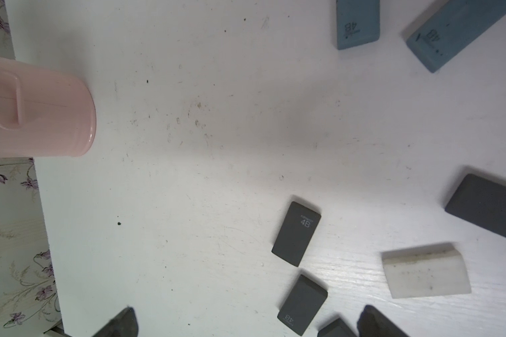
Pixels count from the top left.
Operator: Were the wrist camera rolled upside down about its lens axis, would the pink cup show up to the right or left of the dark eraser at pixel (306, 297)?
Options: right | left
Robot: right
Operator: To stack the black eraser at pixel (302, 218) on top of the pink cup, which way across the picture must the black eraser at pixel (302, 218) be moved, right or left?
Options: left | right
Robot: left
Operator: Would light from a torch held at the off-white eraser at pixel (420, 275) have to travel right or left across the picture to reach the black eraser at pixel (302, 218)?
Options: right | left
Robot: left
Operator: Sliding the dark eraser at pixel (306, 297) away from the off-white eraser at pixel (420, 275)? Push it right or left, as the camera sees it?
Options: left | right
Robot: left
